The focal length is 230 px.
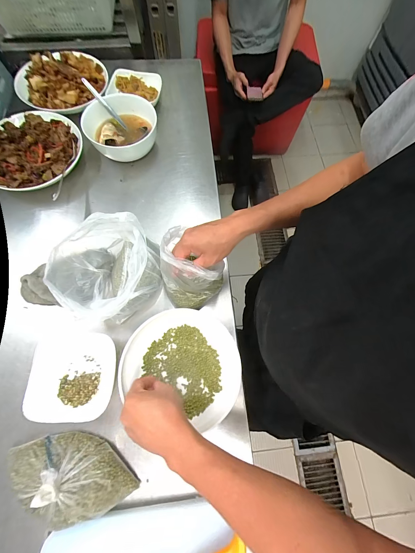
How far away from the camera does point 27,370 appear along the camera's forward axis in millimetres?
478

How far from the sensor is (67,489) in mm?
371

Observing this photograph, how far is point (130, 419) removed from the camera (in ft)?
1.123

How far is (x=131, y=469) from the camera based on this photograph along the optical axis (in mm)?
421

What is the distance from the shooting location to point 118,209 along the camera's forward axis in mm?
597

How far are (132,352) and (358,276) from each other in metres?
0.413

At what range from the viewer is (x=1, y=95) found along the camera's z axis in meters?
0.723

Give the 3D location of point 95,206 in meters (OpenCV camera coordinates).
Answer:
(-0.283, -0.178, 0.596)

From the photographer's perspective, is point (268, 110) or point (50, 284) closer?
point (50, 284)

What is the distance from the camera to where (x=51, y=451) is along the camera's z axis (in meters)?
0.406

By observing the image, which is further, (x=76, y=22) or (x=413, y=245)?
(x=76, y=22)

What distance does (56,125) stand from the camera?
607 mm

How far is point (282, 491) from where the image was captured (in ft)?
0.871

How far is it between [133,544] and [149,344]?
29.5cm

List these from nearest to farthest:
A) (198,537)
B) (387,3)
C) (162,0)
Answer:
(198,537), (162,0), (387,3)

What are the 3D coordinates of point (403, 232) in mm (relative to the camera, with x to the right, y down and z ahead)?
(145, -32, 171)

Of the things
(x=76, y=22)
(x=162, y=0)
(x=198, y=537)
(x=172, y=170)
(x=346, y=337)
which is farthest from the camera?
(x=162, y=0)

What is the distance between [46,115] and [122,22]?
512 mm

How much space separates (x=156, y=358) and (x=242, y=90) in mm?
1198

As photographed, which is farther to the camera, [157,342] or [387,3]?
[387,3]

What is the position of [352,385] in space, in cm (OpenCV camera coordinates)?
(12.9, 9.7, 20.9)

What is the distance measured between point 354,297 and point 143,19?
1372 millimetres

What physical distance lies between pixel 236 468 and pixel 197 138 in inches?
29.84
